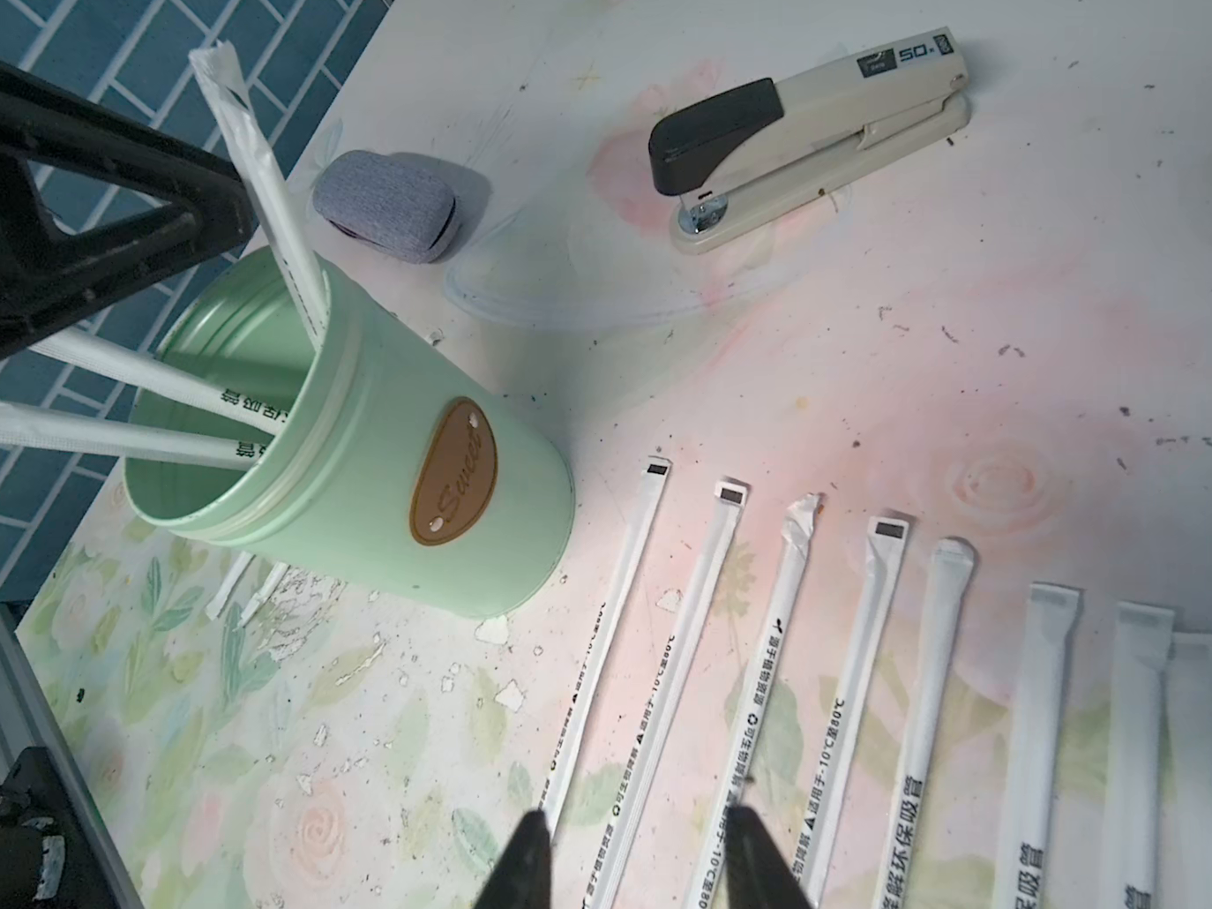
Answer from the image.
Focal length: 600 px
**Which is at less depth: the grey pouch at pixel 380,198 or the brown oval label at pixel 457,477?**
The brown oval label.

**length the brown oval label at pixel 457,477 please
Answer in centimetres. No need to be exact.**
6 centimetres.

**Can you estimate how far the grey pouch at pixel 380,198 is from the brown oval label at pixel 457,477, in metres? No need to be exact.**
0.31 metres.

